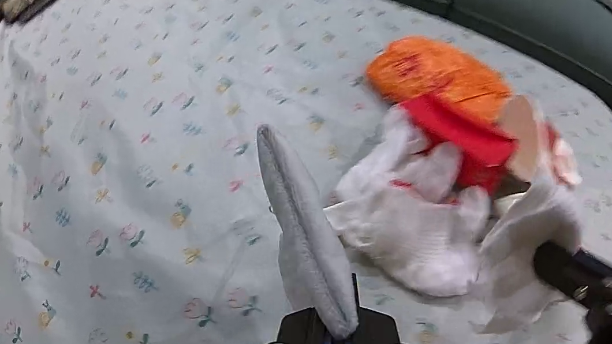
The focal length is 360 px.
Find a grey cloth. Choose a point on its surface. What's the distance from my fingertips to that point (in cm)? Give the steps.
Where the fingertips would meet: pixel (337, 283), depth ≈ 13.1 cm
Grey cloth: pixel (316, 273), depth ≈ 9.9 cm
Ahead = object depth − fingertip depth = 9.9 − 13.1 = -3.2 cm
Right of the fingertips ≈ -0.6 cm
Down from the fingertips ≈ -1.1 cm
Straight-line distance = √(ahead² + right² + down²) = √((-3.2)² + (-0.6)² + (-1.1)²) = 3.4 cm
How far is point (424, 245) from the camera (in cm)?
24.6
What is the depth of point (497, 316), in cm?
17.0
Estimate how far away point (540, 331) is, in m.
0.239
